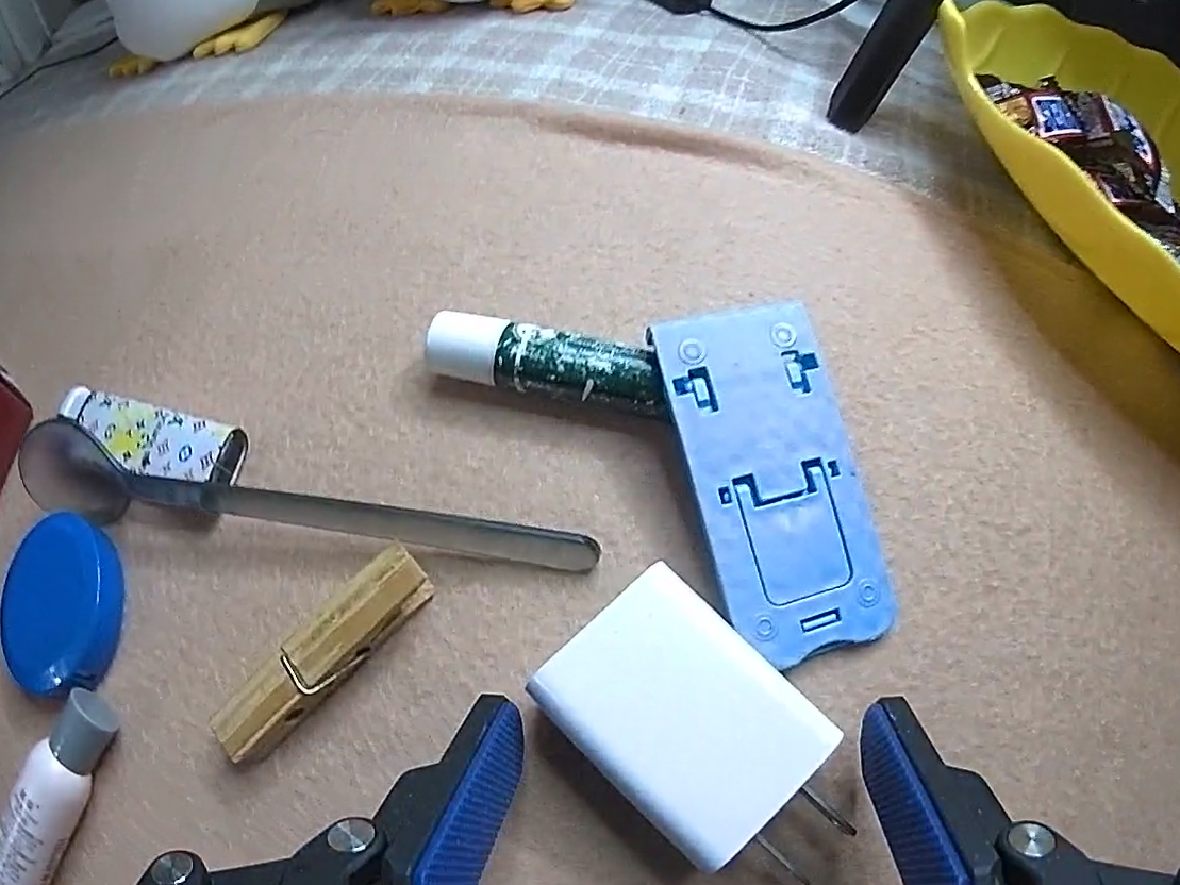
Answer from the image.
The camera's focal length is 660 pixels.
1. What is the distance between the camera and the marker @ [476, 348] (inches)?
5.5 in.
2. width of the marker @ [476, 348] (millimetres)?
15 mm.
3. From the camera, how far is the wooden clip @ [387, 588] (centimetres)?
12.2 cm.
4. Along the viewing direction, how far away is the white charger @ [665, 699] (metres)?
0.110 m.
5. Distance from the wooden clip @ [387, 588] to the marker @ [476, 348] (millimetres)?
58 mm.
